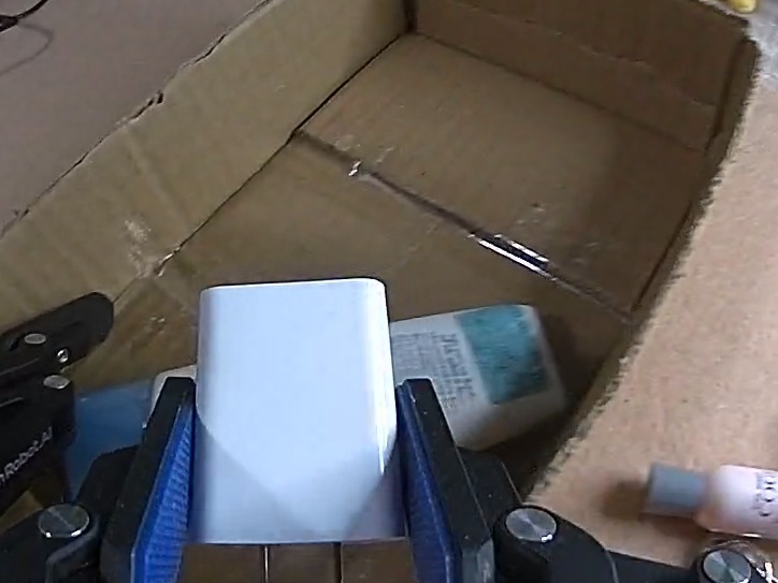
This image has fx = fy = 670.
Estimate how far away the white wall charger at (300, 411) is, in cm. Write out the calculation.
True span ≈ 3.2 cm
Endpoints: (198, 416), (394, 408)
Span in the image = √((394 - 198)² + (416 - 408)²) = 196 px
Distance = focal length · true span / span in the image = 670 · 3.2 / 196 = 10.9 cm
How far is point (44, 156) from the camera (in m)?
0.323
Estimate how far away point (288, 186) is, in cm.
26.6
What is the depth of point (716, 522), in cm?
14.6
